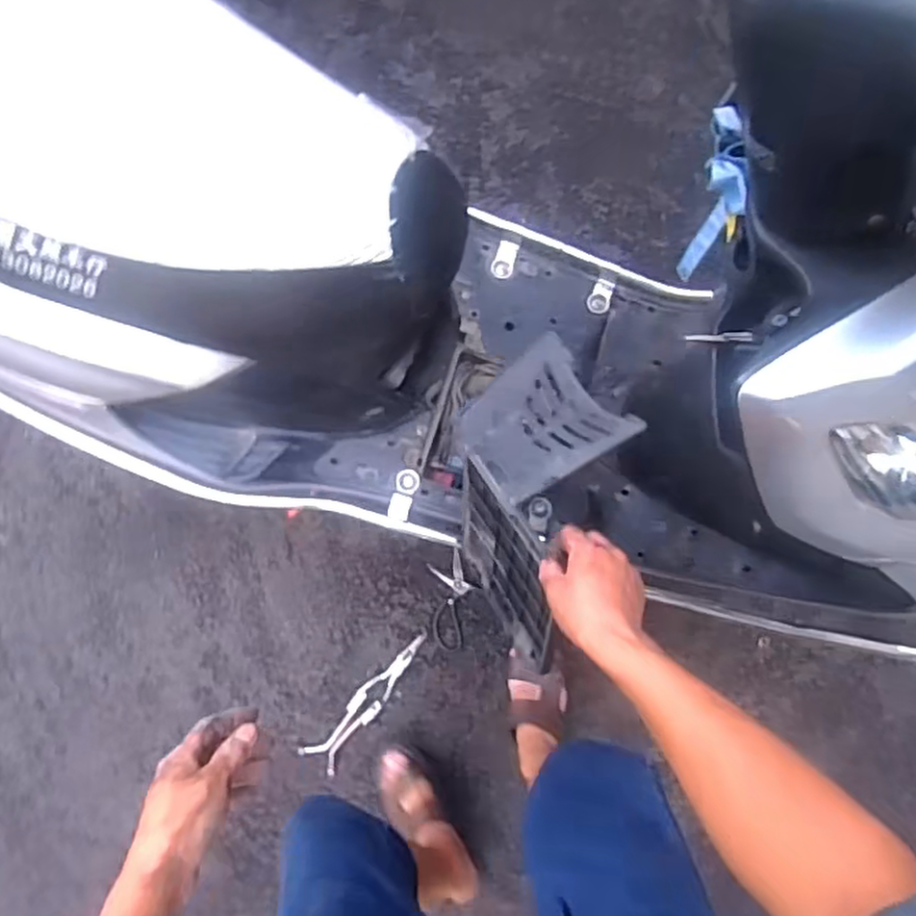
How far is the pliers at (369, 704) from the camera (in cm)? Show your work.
Edges: (301, 756), (427, 632)
Physical size across the view ≈ 31.5 cm
Size in the image = √((427 - 301)² + (756 - 632)²) = 177 px
Focal length ≈ 730 px
Depth = focal length · physical size / size in the image = 730 · 31.5 / 177 = 129.9 cm
